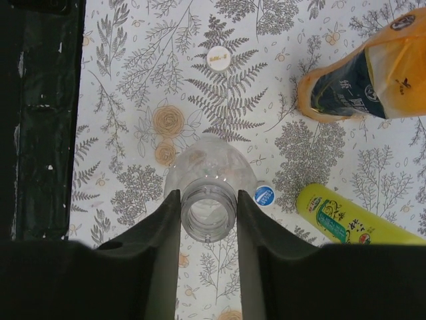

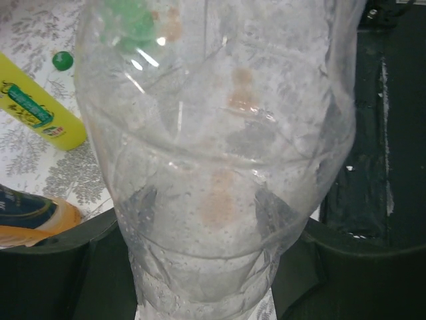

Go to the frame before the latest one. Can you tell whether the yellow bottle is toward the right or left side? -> Right
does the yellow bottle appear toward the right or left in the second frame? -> Left
